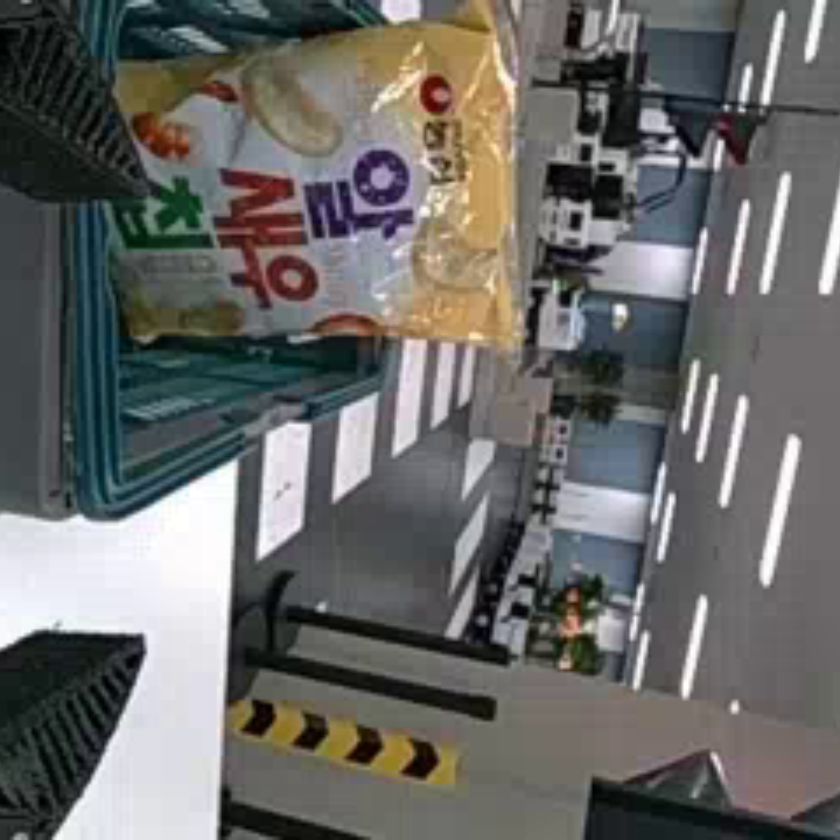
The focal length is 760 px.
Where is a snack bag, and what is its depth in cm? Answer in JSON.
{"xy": [320, 225], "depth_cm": 38.1}
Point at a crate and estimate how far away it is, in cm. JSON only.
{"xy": [85, 435], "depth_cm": 20.6}
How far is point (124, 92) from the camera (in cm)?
37.7
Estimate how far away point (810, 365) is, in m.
5.98
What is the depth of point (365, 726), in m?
2.57
